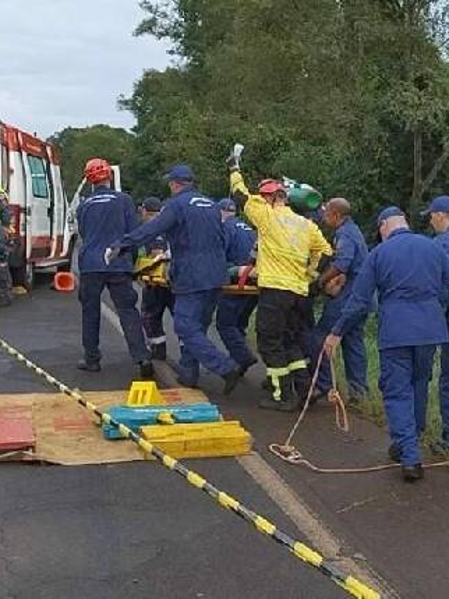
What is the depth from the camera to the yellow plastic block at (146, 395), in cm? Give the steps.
Edges: (125, 400), (163, 400)
Physical size across the view ≈ 28.3 cm
Size in the image = 163 - 125 = 38 px
Focal length ≈ 1040 px
Depth = focal length × physical size / size in the image = 1040 × 28.3 / 38 = 774.5 cm
